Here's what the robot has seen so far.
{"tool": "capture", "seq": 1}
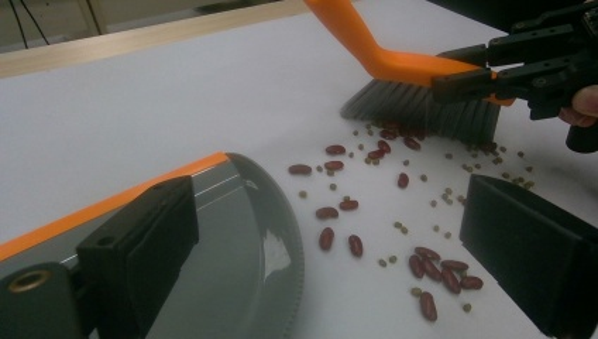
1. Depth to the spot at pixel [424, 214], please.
0.225 meters.
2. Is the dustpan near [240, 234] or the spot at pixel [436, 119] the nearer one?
Going with the dustpan near [240, 234].
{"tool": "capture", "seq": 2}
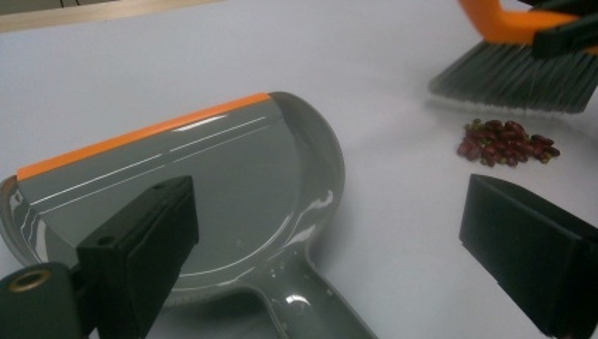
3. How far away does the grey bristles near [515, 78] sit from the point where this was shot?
Roughly 0.250 meters.
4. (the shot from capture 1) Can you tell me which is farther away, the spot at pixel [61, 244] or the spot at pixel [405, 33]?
The spot at pixel [405, 33] lies farther out.
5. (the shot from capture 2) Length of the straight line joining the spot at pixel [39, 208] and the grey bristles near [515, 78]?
Approximately 0.345 meters.
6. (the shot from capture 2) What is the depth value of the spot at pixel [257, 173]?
Close to 0.205 meters.
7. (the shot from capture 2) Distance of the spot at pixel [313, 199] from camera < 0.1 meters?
No
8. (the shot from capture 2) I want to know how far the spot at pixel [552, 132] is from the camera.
Maybe 0.275 meters.
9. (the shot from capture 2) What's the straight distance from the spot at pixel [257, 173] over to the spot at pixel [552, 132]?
0.269 meters or so.
